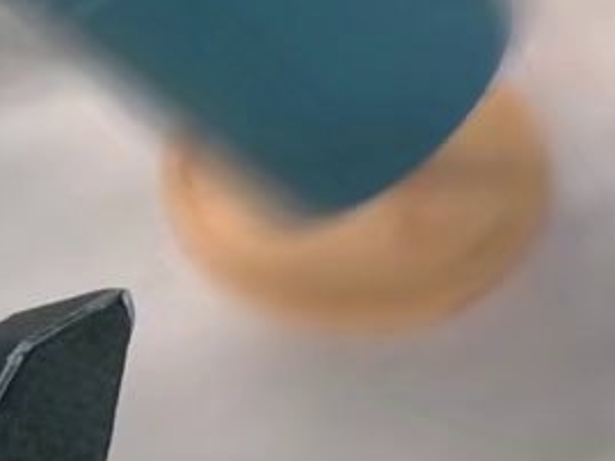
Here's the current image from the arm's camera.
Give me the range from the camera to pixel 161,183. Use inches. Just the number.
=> 9.9
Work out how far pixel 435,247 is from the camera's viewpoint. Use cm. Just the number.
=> 23.7
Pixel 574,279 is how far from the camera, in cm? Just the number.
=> 22.7
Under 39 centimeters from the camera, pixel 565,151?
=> Yes.
